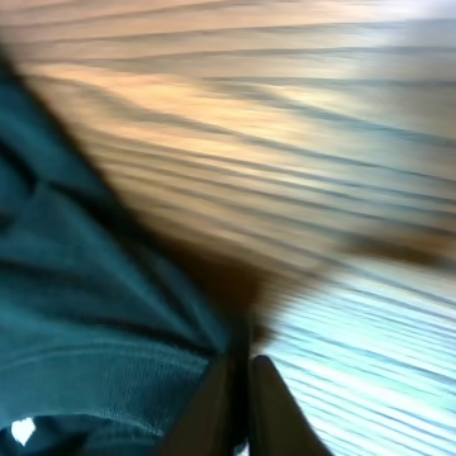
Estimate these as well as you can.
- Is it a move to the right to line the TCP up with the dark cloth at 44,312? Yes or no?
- no
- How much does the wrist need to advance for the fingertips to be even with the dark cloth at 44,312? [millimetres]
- For the fingertips to be even with the dark cloth at 44,312, the arm must advance 43 millimetres.
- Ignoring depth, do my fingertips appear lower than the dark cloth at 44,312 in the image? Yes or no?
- Yes.
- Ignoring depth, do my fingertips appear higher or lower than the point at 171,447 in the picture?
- The fingertips are higher in the picture.
